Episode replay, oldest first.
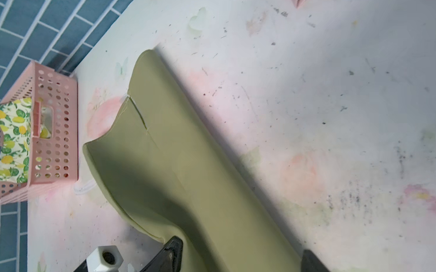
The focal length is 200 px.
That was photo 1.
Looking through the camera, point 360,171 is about seventeen centimetres away.
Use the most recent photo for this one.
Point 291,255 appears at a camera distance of seventeen centimetres.
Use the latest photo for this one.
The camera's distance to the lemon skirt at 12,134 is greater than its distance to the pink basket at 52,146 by sixteen centimetres.
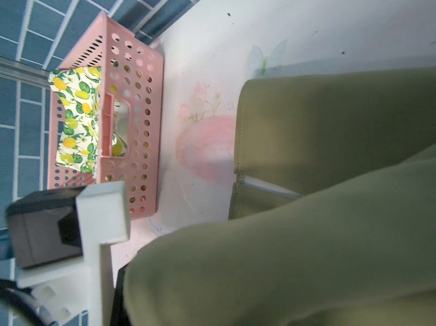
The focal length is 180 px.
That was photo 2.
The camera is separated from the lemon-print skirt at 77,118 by forty-five centimetres.
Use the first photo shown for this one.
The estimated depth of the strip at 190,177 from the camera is twenty-five centimetres.
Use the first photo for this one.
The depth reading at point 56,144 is forty-five centimetres.
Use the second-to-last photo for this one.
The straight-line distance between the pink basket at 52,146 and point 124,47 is twenty-four centimetres.
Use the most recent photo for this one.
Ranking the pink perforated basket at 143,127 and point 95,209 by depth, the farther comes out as the pink perforated basket at 143,127.
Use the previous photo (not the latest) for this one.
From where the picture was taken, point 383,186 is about sixteen centimetres away.
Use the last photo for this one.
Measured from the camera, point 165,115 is twenty-nine centimetres away.
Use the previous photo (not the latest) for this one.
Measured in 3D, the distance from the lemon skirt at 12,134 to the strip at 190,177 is sixty-five centimetres.
